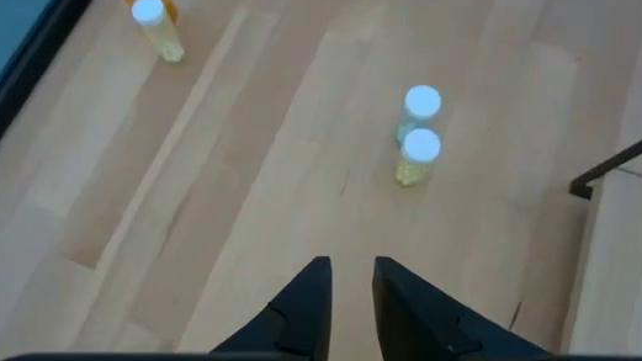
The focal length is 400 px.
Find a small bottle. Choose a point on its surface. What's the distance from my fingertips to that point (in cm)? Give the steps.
Where the fingertips would meet: at (351, 281), depth ≈ 11.0 cm
Small bottle: at (422, 148), depth ≈ 28.9 cm
Ahead = object depth - fingertip depth = 28.9 - 11.0 = 17.9 cm
Right of the fingertips ≈ 6.8 cm
Down from the fingertips ≈ -6.5 cm
Total distance = √(ahead² + right² + down²) = √(17.9² + 6.8² + (-6.5)²) = 20.2 cm
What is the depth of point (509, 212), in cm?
33.8
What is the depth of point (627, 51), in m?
0.375
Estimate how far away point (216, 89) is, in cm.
38.0
